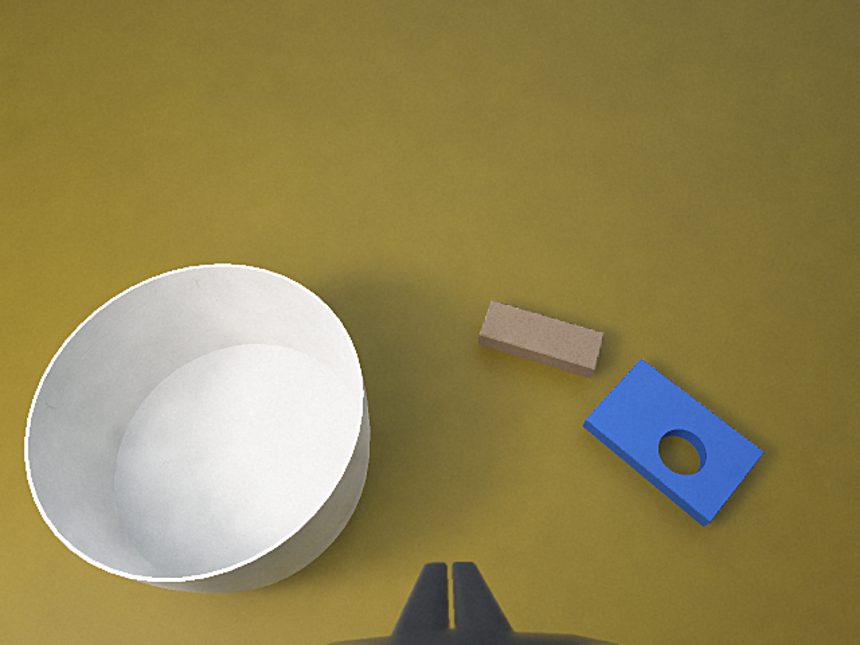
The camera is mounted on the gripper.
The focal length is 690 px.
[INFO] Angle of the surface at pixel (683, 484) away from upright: 90 degrees
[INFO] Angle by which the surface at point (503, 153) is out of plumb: 90 degrees
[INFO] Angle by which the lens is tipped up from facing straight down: 28 degrees
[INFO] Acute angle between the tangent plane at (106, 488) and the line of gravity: 8 degrees
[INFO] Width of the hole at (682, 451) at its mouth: 27mm
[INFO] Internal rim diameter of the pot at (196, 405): 159mm
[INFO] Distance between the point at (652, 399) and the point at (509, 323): 96mm
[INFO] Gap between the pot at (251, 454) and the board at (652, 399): 126mm
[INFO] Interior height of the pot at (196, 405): 83mm
